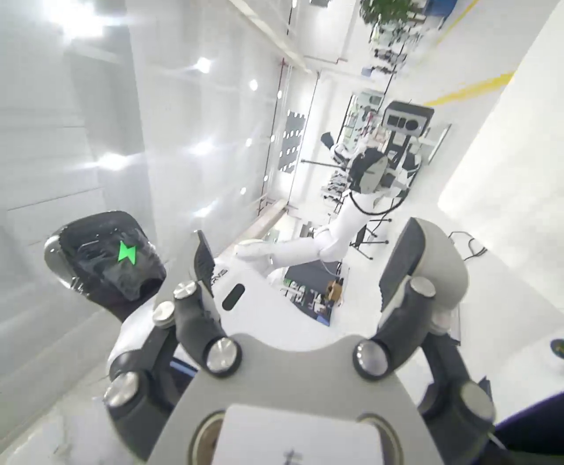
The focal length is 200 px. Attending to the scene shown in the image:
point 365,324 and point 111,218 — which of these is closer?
point 111,218

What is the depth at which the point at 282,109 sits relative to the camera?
28.345 ft

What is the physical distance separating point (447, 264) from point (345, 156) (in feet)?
10.114

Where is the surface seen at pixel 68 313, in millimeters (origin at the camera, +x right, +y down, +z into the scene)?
(-4361, 1818, 3696)

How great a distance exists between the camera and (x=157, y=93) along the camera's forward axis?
4.401 meters

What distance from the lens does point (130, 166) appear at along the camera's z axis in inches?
170.80

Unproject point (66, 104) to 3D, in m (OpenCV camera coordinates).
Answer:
(-3.951, -1.923, 3.322)

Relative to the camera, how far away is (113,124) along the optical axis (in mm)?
3921

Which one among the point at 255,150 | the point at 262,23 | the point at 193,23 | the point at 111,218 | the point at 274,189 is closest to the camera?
the point at 111,218

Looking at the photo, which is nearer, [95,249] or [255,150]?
[95,249]

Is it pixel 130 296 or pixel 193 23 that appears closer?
pixel 130 296

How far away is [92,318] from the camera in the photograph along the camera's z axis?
406.2cm

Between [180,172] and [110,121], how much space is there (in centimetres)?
167.1

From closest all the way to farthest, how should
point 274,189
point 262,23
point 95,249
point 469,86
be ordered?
point 95,249, point 469,86, point 262,23, point 274,189

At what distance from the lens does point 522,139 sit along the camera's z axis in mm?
439

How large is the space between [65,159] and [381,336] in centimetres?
548.3

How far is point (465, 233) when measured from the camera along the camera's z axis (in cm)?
148.1

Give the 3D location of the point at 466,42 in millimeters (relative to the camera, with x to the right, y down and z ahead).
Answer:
(2289, -2394, 2671)

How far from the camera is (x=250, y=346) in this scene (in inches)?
2.39

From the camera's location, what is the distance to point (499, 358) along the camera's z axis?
3.102ft

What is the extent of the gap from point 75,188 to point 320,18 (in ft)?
27.171

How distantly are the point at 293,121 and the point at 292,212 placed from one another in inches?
160.66

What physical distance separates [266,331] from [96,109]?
544.5 centimetres
